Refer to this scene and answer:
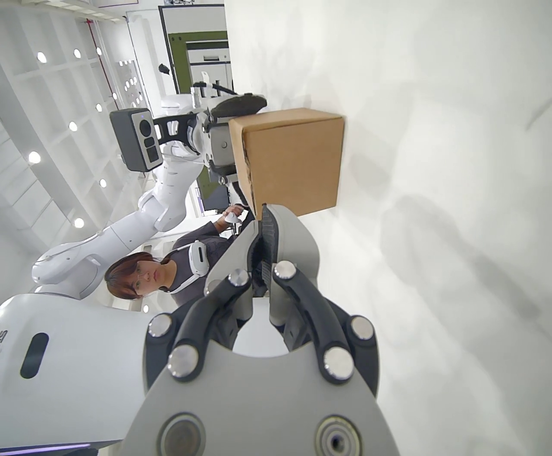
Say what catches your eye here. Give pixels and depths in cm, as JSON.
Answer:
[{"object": "carton", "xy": [294, 159], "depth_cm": 16.7}]

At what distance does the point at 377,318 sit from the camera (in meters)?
0.17

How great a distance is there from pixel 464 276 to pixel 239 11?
0.51 metres

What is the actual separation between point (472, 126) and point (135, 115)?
27.4cm

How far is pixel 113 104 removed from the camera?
583.4 cm

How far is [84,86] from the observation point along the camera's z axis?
15.702 ft

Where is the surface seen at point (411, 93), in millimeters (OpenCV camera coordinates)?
(72, -63, 101)

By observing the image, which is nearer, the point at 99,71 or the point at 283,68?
the point at 283,68

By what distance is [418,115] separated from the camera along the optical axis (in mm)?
100

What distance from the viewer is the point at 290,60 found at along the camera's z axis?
225mm

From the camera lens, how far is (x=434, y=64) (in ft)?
0.28

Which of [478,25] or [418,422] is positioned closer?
[478,25]

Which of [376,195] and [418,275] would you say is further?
[376,195]

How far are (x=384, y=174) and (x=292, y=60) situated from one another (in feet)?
0.58

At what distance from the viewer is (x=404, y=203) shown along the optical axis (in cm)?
12.1

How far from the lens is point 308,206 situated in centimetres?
19.3

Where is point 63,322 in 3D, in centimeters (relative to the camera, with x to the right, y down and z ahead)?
(-36.7, 18.6, 32.9)

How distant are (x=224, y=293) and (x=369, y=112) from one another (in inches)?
5.47
